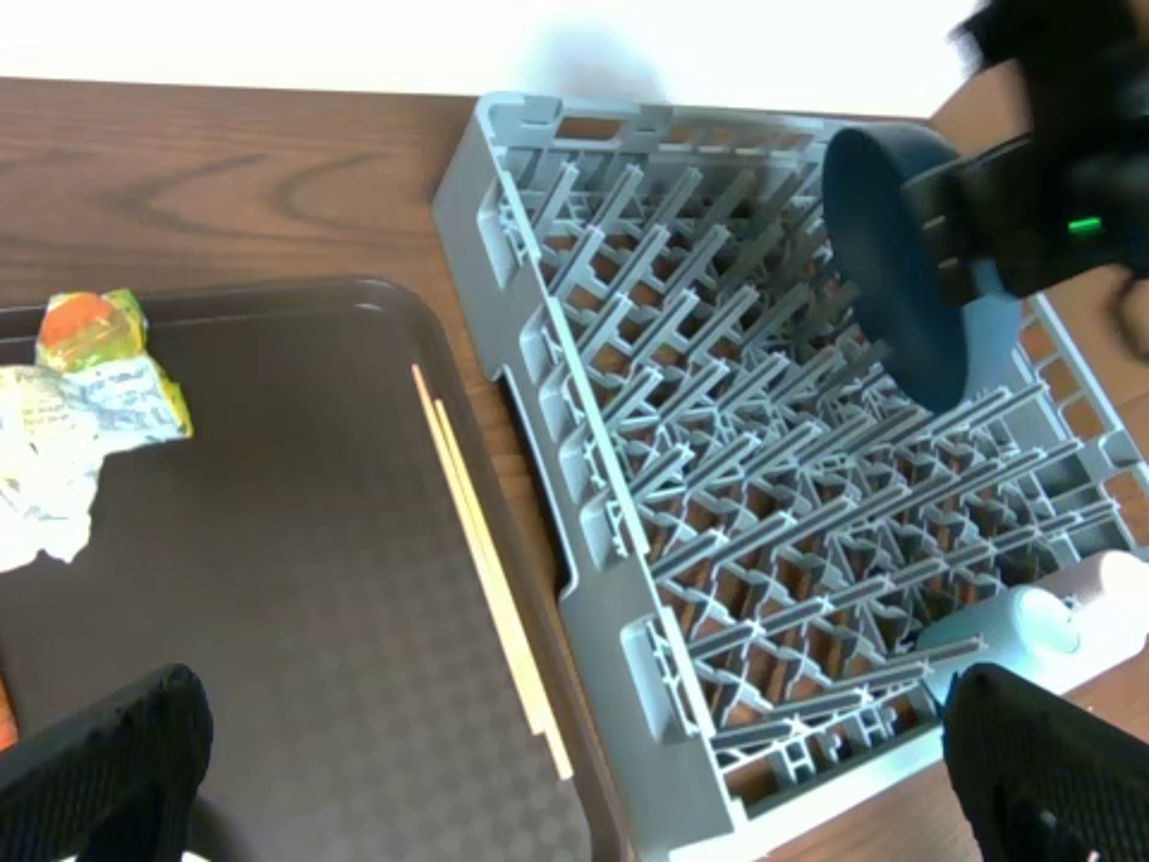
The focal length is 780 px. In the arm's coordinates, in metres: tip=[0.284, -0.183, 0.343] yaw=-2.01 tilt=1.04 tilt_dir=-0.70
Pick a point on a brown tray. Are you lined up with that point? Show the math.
Brown tray: at (274, 563)
Going straight down, the gripper lands at: (281, 829)
Error right in the image ≈ -0.029 m
Error up in the image ≈ 0.129 m
Image right, in the arm's axes = (cos(yaw), sin(yaw)) = (cos(-2.01), sin(-2.01)) = (-0.425, -0.905)
Image up, in the arm's axes = (-sin(yaw), cos(yaw)) = (0.905, -0.425)
Move = error right · image right + error up · image up = -0.029 · (-0.425, -0.905) + 0.129 · (0.905, -0.425) = (0.129, -0.029) m
Target = tip + move = (0.284, -0.183) + (0.129, -0.029) = (0.413, -0.212) m
Length of the move = √(0.129² + (-0.029)²) = 0.132 m
Lined up (within 0.02 m)? 0.132 ≥ 0.02, so no
